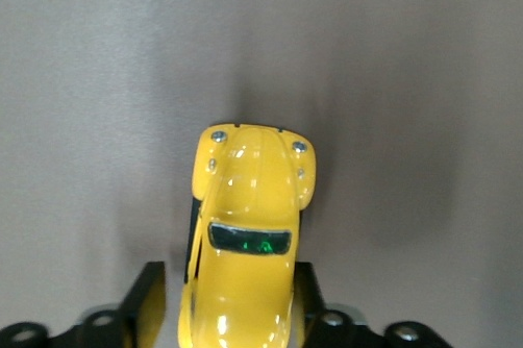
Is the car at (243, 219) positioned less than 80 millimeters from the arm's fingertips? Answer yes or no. yes
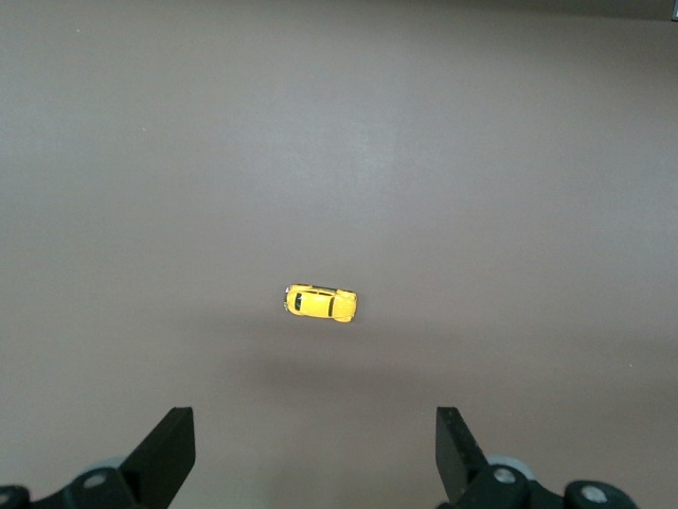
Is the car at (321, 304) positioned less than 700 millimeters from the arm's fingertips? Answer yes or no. yes
